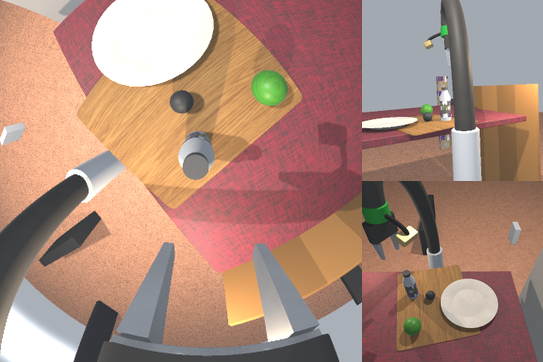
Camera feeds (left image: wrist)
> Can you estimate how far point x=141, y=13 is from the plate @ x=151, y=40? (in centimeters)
7.6 cm
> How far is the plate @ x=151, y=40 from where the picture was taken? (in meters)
0.264 m
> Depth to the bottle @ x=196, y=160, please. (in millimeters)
195 mm
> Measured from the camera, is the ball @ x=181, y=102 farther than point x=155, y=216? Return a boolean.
false
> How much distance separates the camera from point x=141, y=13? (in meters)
0.239 m
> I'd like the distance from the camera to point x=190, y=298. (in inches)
65.1 in
